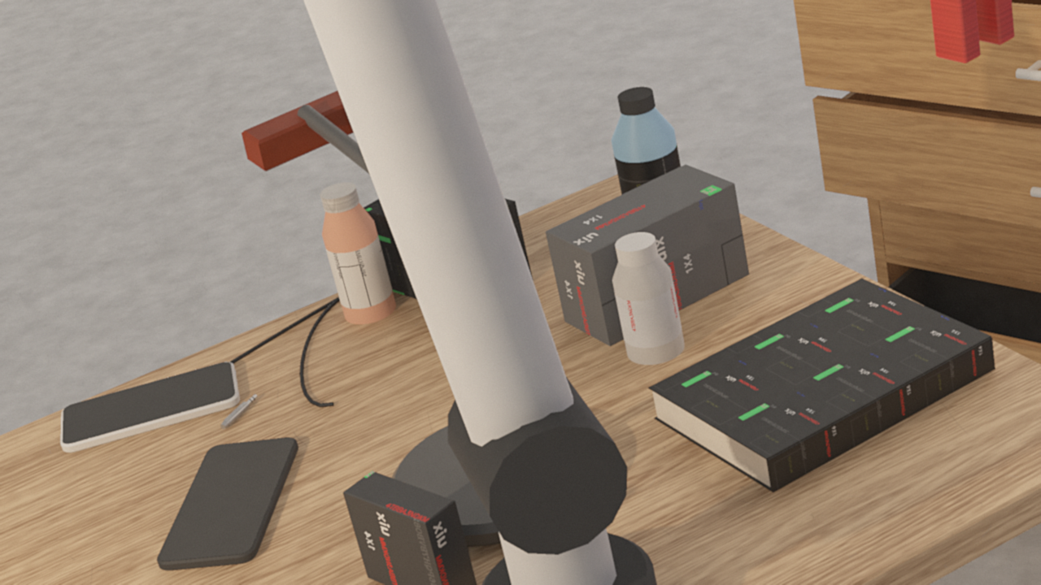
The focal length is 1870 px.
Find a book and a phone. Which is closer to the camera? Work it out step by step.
Book: at (821, 382), depth ≈ 129.4 cm
Phone: at (149, 406), depth ≈ 149.7 cm
Compare the depths: 129.4 < 149.7
Answer: book
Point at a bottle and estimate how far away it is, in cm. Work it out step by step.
Pixel: (355, 257)
Opposite edges: (336, 183), (373, 322)
Size in pixels = √((373 - 336)² + (322 - 183)²) = 144 px
Real size ≈ 12.1 cm
Distance = focal length × real size / size in pixels = 1870 × 12.1 / 144 = 157.1 cm
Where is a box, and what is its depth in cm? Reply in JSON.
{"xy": [407, 534], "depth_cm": 118.0}
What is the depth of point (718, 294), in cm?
149.0
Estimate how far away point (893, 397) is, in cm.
126.9
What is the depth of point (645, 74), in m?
4.09
